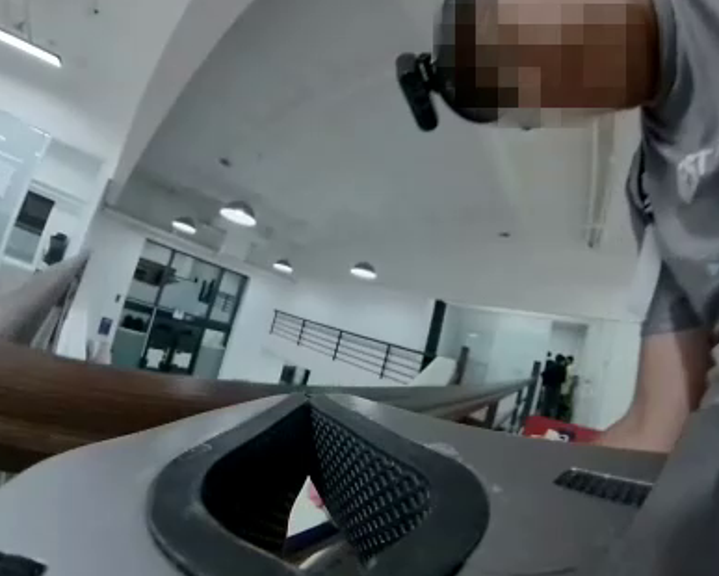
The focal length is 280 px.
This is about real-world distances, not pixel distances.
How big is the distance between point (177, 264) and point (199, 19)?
827.5cm

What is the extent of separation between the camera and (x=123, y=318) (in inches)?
247.81

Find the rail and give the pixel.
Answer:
[17, 378]

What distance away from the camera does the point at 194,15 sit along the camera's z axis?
785 millimetres

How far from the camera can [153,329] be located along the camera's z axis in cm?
704.4

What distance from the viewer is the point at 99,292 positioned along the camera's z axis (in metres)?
5.487

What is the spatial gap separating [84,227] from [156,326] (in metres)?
5.047

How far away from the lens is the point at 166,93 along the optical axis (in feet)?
4.377

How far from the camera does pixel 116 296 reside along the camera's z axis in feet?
19.236

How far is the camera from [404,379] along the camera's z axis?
23.247 feet

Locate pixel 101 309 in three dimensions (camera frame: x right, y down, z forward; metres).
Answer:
(-6.783, 0.749, 5.574)

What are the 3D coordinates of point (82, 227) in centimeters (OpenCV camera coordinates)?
(-419.3, -85.5, 295.6)

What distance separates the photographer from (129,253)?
19.737ft
